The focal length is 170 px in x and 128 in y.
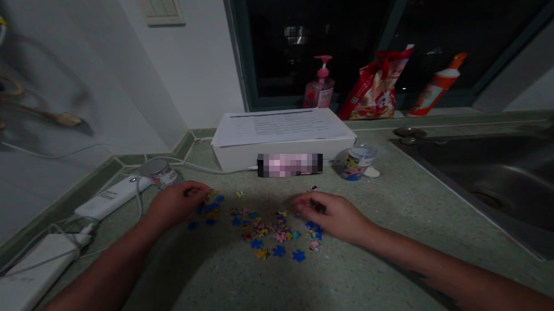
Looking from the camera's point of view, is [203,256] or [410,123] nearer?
[203,256]

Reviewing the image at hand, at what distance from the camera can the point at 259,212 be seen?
14.52 inches

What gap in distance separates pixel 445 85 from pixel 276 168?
63.9cm

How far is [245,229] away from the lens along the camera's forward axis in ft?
1.11

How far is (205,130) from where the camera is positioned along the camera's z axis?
669 millimetres

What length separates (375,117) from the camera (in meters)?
0.62

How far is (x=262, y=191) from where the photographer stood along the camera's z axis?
0.42 metres

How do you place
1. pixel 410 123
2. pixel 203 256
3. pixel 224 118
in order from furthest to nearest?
pixel 410 123
pixel 224 118
pixel 203 256

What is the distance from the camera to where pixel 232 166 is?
471mm

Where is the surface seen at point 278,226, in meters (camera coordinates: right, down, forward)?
(0.002, 0.186, 0.343)

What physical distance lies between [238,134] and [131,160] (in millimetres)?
388

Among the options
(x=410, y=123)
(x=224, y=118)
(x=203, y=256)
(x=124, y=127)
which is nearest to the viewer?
(x=203, y=256)

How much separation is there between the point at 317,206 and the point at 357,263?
128mm

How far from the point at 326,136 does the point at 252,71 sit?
437 mm

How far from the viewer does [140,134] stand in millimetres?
424

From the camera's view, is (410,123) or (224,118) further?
(410,123)

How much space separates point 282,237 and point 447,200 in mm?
374

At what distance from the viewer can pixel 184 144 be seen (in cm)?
57.2

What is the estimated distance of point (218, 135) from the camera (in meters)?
0.44

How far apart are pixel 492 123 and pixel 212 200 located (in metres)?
1.04

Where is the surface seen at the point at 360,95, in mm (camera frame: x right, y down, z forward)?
(269, -255, 589)

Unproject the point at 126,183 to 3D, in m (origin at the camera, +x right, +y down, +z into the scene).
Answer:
(-0.381, 0.093, 0.419)
